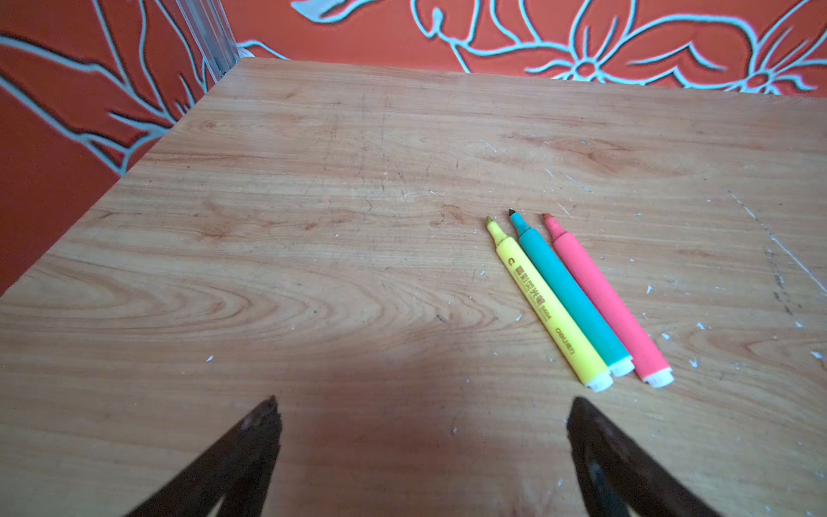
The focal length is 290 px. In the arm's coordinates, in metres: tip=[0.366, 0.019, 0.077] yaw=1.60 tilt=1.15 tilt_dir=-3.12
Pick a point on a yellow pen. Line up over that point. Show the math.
Yellow pen: at (575, 347)
Going straight down, the gripper lands at: (417, 447)
Error right in the picture ≈ 0.089 m
Error up in the picture ≈ 0.042 m
Picture right, in the arm's axes = (cos(yaw), sin(yaw)) = (cos(1.60), sin(1.60)) = (-0.029, 1.000)
Picture up, in the arm's axes = (-sin(yaw), cos(yaw)) = (-1.000, -0.029)
Move = error right × picture right + error up × picture up = 0.089 × (-0.029, 1.000) + 0.042 × (-1.000, -0.029) = (-0.045, 0.088) m
Target = tip + move = (0.366, 0.019) + (-0.045, 0.088) = (0.321, 0.107) m
Length of the move = √((-0.045)² + 0.088²) = 0.099 m
Lined up already (within 0.02 m)? 0.099 ≥ 0.02, so no
